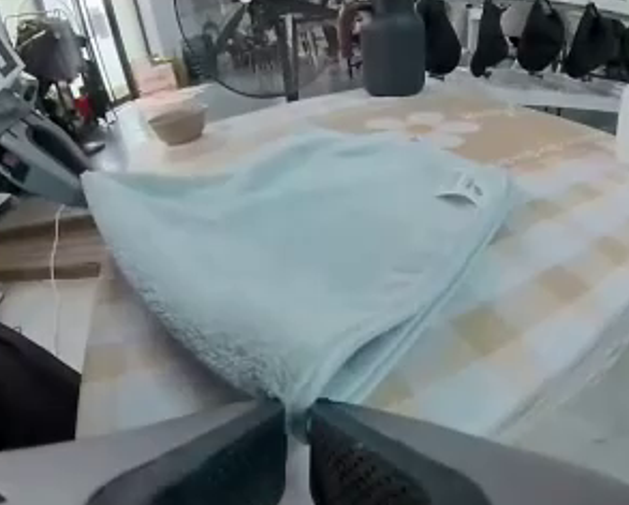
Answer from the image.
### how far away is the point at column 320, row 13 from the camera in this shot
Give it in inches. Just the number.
37.8

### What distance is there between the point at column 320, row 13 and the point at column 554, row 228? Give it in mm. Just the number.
1097

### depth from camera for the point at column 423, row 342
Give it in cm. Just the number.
16.9

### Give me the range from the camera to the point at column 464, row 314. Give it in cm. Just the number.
18.2

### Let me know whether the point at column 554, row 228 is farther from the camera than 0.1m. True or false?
True.

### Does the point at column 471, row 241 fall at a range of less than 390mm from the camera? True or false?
True.

